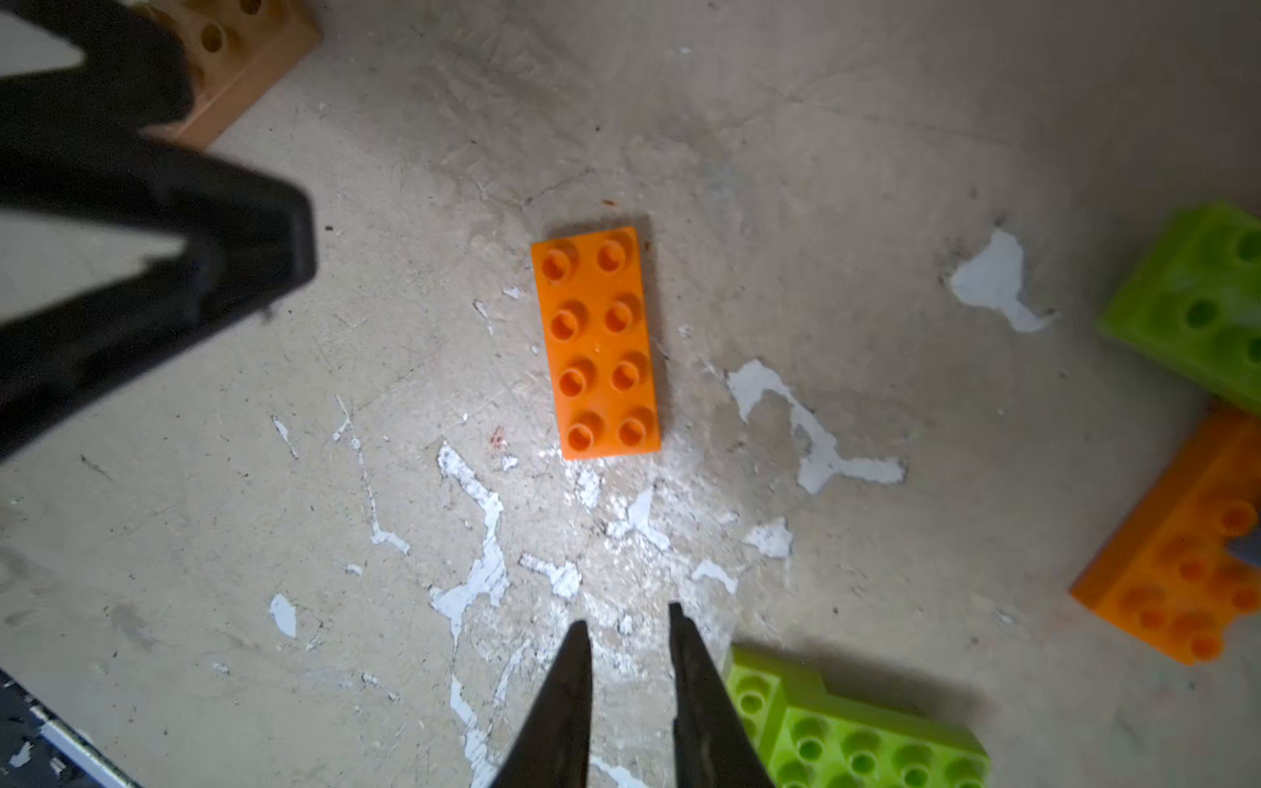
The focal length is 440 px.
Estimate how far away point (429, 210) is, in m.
0.142
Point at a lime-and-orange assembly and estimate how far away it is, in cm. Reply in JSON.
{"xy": [860, 738], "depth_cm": 13.7}
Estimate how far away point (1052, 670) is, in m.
0.146
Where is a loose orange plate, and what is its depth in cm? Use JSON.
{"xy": [596, 341], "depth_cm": 13.4}
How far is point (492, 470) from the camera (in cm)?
15.6
